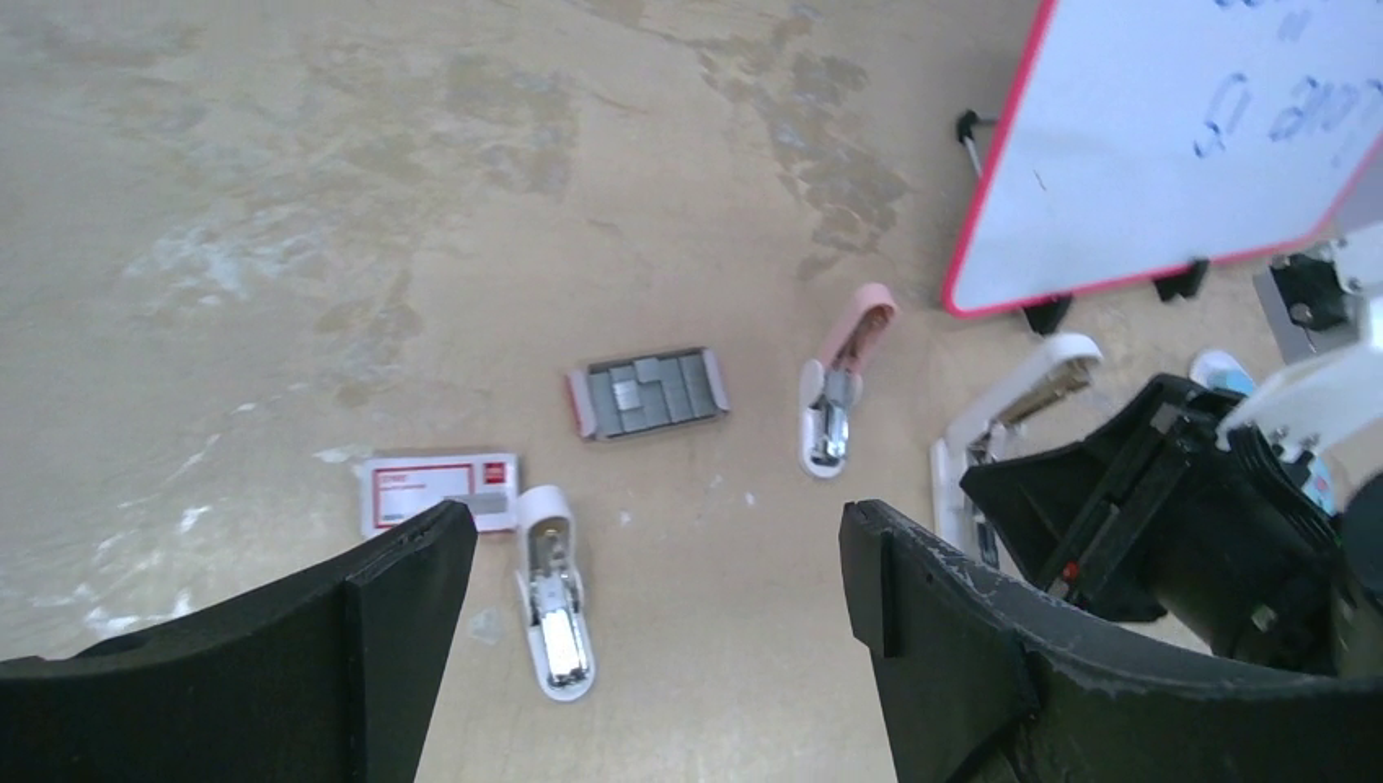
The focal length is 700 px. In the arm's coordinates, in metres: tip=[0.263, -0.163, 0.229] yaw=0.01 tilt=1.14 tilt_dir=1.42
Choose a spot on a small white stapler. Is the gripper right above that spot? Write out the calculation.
Small white stapler: pixel (552, 612)
Going straight down, the gripper lands at: (552, 559)
Gap right in the picture ≈ 0.004 m
Gap up in the picture ≈ -0.022 m
Picture right, in the arm's axes = (cos(yaw), sin(yaw)) = (cos(0.01), sin(0.01)) = (1.000, 0.010)
Picture up, in the arm's axes = (-sin(yaw), cos(yaw)) = (-0.010, 1.000)
Move = gap right · picture right + gap up · picture up = 0.004 · (1.000, 0.010) + (-0.022) · (-0.010, 1.000) = (0.004, -0.022) m
Target = tip + move = (0.263, -0.163) + (0.004, -0.022) = (0.267, -0.185) m
Length of the move = √(0.004² + (-0.022)²) = 0.022 m
Lined up (within 0.02 m)? 0.022 ≥ 0.02, so no
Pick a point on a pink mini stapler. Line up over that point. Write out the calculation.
Pink mini stapler: pixel (835, 384)
Going straight down, the gripper lands at: (552, 559)
Gap right in the picture ≈ 0.155 m
Gap up in the picture ≈ 0.102 m
Picture right, in the arm's axes = (cos(yaw), sin(yaw)) = (cos(0.01), sin(0.01)) = (1.000, 0.010)
Picture up, in the arm's axes = (-sin(yaw), cos(yaw)) = (-0.010, 1.000)
Move = gap right · picture right + gap up · picture up = 0.155 · (1.000, 0.010) + 0.102 · (-0.010, 1.000) = (0.154, 0.104) m
Target = tip + move = (0.263, -0.163) + (0.154, 0.104) = (0.417, -0.059) m
Length of the move = √(0.154² + 0.104²) = 0.186 m
Already lined up (within 0.02 m)? 0.186 ≥ 0.02, so no
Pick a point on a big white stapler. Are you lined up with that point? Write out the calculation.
Big white stapler: pixel (1011, 408)
Going straight down, the gripper lands at: (552, 559)
Gap right in the picture ≈ 0.238 m
Gap up in the picture ≈ 0.084 m
Picture right, in the arm's axes = (cos(yaw), sin(yaw)) = (cos(0.01), sin(0.01)) = (1.000, 0.010)
Picture up, in the arm's axes = (-sin(yaw), cos(yaw)) = (-0.010, 1.000)
Move = gap right · picture right + gap up · picture up = 0.238 · (1.000, 0.010) + 0.084 · (-0.010, 1.000) = (0.237, 0.086) m
Target = tip + move = (0.263, -0.163) + (0.237, 0.086) = (0.500, -0.077) m
Length of the move = √(0.237² + 0.086²) = 0.252 m
Lined up (within 0.02 m)? 0.252 ≥ 0.02, so no
